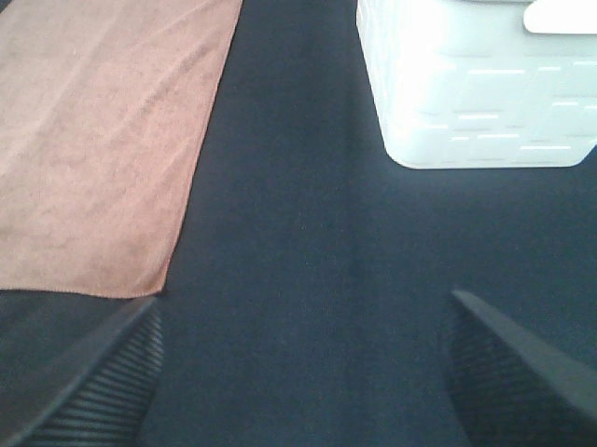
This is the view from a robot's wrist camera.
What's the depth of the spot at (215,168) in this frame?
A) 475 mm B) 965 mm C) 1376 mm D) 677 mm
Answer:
A
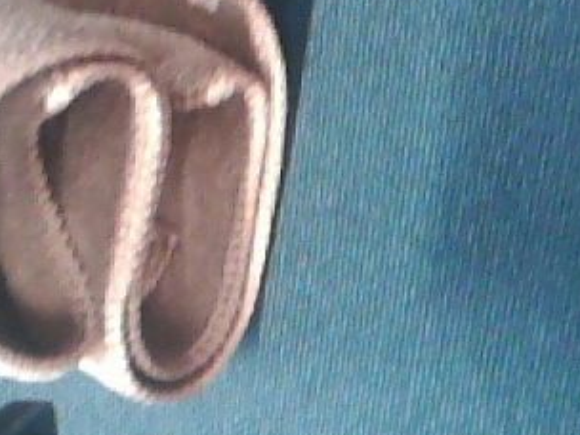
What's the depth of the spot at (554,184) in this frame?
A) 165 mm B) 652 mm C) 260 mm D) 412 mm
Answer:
A
